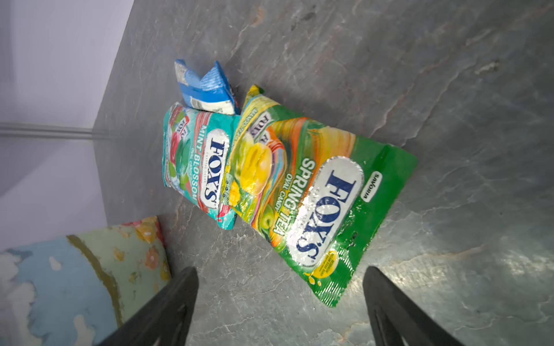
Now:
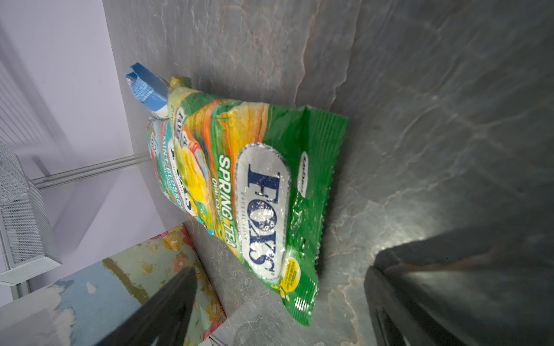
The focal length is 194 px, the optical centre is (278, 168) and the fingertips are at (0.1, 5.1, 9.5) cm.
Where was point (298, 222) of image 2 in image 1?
[352, 220]
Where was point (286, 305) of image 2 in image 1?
[316, 290]
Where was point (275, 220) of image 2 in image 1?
[337, 215]
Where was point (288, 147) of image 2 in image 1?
[368, 165]
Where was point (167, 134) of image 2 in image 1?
[210, 125]
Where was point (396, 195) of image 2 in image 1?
[432, 209]
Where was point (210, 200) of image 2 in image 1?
[267, 192]
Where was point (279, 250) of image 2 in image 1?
[327, 241]
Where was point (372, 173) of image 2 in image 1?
[419, 194]
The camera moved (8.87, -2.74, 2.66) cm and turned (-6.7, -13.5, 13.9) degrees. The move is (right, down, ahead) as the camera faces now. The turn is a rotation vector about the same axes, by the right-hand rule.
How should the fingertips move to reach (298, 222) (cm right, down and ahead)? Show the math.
In image 1: (352, 220)
Lens distortion: small
With the camera's turn undone = (352, 220) rotated by (6.7, 13.5, -13.9) degrees = (417, 175)
Shift in x = 417 − 298 = 119 px
Pixels from centre = 417 − 278 = 139 px
Depth = (focal length × move right − pixels from centre × move ahead) ÷ shift = (194 × 8.87 − 139 × 2.66) ÷ 119 = (1720.78 − 369.74) ÷ 119 = 1351.04 ÷ 119 = 11.4 cm
Right of the camera ≈ 1.2 cm
Down from the camera ≈ 3.0 cm
From the fingertips = (right, down, depth) − fingertips = (1.2, 3.0, 11.4) − (0.1, 5.1, 9.5) = (1.1, -2.1, 1.9) cm
Between the fingers? no
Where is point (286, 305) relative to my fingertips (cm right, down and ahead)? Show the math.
In image 1: (316, 290)
Lens distortion: small
With the camera's turn undone = (316, 290) rotated by (6.7, 13.5, -13.9) degrees = (390, 252)
Shift in x = 390 − 286 = 104 px
Pixels from centre = 390 − 278 = 112 px
Depth = (focal length × move right − pixels from centre × move ahead) ÷ shift = (194 × 8.87 − 112 × 2.66) ÷ 104 = (1720.78 − 297.92) ÷ 104 = 1422.86 ÷ 104 = 13.7 cm
Right of the camera ≈ 0.6 cm
Down from the camera ≈ 9.0 cm
From the fingertips = (right, down, depth) − fingertips = (0.6, 9.0, 13.7) − (0.1, 5.1, 9.5) = (0.5, 3.9, 4.2) cm
Between the fingers? no
